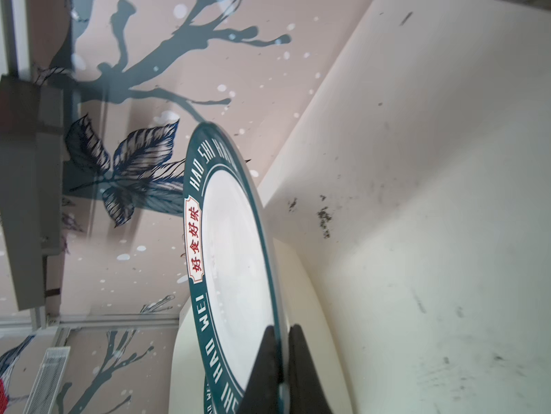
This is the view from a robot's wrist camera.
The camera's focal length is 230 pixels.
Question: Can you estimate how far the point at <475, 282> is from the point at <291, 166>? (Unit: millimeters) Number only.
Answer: 329

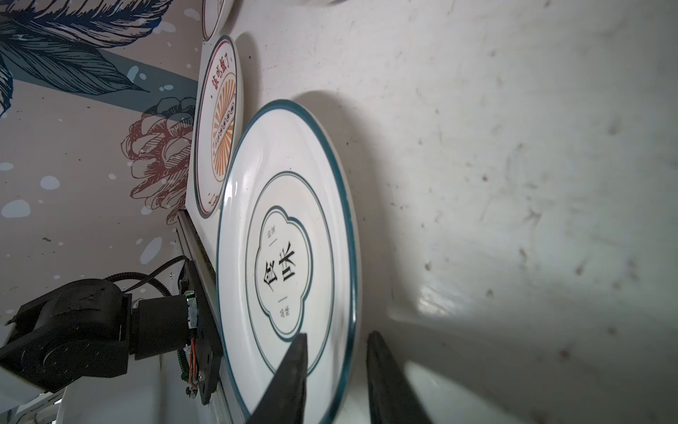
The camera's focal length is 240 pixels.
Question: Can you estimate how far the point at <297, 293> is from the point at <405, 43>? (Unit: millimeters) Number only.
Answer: 124

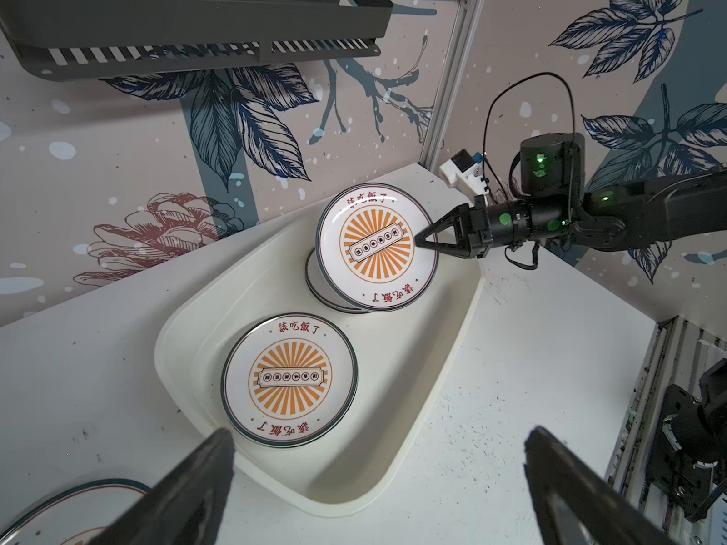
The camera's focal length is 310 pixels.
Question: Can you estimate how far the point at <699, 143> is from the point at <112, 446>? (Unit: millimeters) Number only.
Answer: 991

